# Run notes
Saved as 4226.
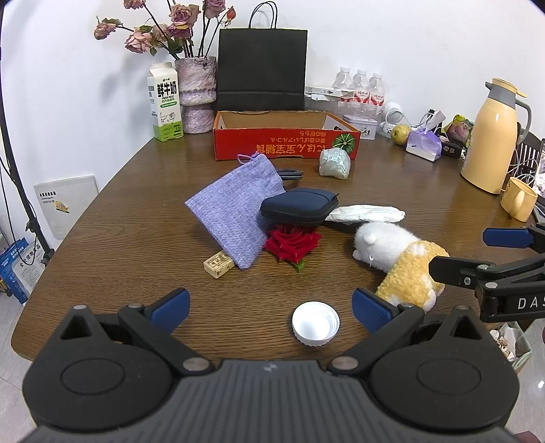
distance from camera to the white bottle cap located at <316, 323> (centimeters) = 20
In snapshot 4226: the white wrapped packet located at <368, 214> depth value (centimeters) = 30
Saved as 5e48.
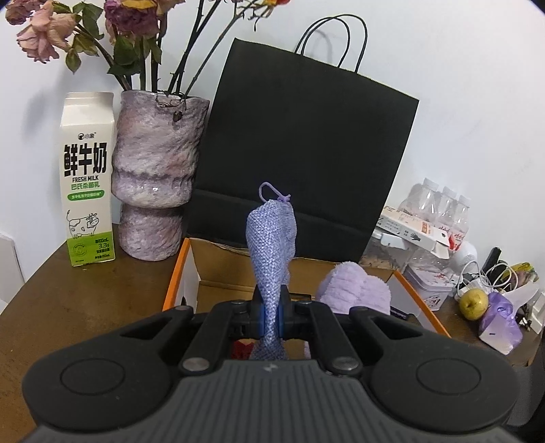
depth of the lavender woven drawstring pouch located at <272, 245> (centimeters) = 13
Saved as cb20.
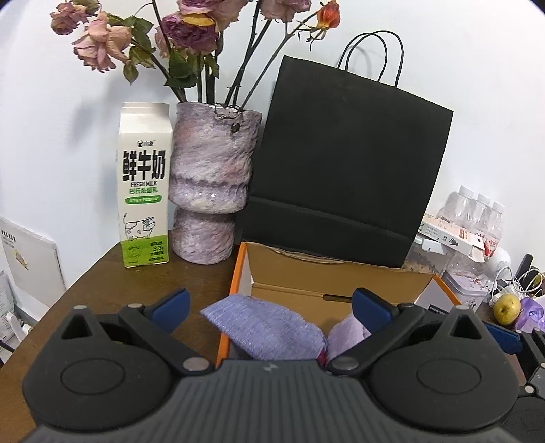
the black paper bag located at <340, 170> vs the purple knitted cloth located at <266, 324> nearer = purple knitted cloth
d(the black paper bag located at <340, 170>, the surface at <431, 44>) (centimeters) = 34
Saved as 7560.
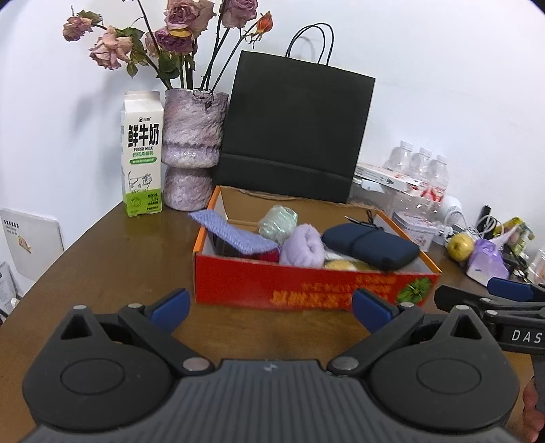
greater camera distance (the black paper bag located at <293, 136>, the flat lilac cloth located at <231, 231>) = black paper bag
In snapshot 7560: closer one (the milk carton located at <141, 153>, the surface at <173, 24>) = surface at <173, 24>
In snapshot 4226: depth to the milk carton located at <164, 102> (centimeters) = 60
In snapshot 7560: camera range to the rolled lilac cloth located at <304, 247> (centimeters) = 32
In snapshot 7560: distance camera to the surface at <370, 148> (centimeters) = 55
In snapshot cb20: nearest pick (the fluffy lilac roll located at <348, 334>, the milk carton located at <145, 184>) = fluffy lilac roll
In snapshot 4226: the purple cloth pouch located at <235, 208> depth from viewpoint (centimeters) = 29
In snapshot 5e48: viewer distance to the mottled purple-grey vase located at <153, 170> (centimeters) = 28
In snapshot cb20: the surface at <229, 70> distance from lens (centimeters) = 37
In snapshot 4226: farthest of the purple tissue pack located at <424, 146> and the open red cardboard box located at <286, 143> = purple tissue pack
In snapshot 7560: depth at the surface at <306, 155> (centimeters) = 45
